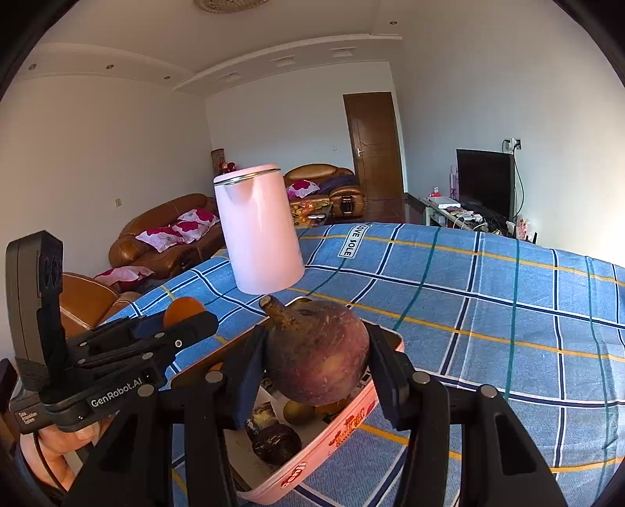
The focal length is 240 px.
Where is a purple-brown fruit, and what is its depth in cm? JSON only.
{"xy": [317, 342], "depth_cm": 8.8}
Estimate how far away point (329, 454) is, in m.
0.153
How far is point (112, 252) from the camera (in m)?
1.812
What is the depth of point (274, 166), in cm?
36.8
